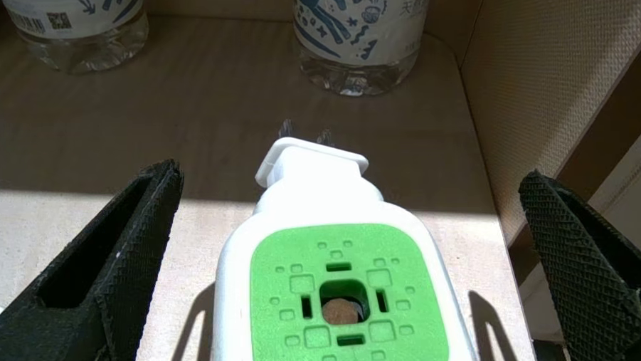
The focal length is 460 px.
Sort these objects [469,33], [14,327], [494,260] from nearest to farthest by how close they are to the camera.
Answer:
1. [14,327]
2. [494,260]
3. [469,33]

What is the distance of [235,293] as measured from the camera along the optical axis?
3.18 inches

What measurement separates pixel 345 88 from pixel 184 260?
0.121 m

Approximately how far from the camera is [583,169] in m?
0.154

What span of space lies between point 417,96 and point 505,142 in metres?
0.063

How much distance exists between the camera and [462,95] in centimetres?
25.1

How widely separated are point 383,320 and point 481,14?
0.206m

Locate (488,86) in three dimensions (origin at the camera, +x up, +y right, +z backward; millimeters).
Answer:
(46, 82, -225)

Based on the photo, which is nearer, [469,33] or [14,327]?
[14,327]

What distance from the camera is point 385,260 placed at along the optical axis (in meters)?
0.086

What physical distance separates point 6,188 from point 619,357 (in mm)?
231

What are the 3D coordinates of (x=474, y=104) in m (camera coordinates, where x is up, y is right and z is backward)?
(0.040, 0.081, -0.243)

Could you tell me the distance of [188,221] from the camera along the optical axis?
192 mm

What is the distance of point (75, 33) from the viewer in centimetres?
22.5

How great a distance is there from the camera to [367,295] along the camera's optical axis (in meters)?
0.082

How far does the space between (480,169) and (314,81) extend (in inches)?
3.82

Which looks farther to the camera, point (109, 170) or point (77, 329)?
point (109, 170)

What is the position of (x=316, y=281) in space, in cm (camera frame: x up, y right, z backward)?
(-1.8, -0.1, -8.1)

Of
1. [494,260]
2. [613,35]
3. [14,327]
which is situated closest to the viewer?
[14,327]

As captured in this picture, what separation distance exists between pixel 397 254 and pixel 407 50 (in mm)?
166

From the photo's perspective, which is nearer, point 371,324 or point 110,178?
point 371,324

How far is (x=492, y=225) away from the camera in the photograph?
0.194 m

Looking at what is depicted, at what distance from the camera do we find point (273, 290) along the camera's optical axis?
8.0 cm
